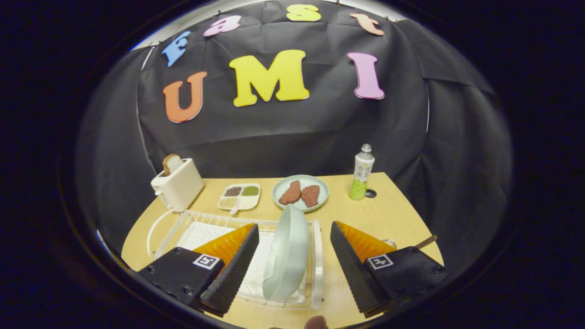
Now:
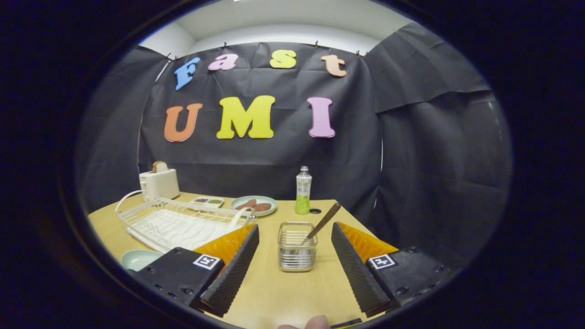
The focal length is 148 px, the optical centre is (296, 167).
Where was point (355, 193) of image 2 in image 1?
[400, 160]
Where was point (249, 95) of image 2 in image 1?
[269, 51]
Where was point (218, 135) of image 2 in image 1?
[236, 103]
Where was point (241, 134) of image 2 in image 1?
[266, 98]
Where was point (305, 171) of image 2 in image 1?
[367, 152]
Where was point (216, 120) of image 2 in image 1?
[230, 86]
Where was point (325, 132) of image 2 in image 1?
[373, 92]
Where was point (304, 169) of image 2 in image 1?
[365, 149]
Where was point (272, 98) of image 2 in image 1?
[301, 52]
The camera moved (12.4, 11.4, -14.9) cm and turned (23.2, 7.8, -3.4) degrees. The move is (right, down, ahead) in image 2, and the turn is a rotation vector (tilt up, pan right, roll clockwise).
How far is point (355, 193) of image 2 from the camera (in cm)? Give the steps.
Match in image 1: (400, 160)
Lens distortion: too large to triangulate
Estimated depth ≈ 91.0 cm
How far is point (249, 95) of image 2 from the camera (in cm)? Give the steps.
Match in image 1: (269, 51)
Lens distortion: too large to triangulate
Estimated depth ≈ 79.6 cm
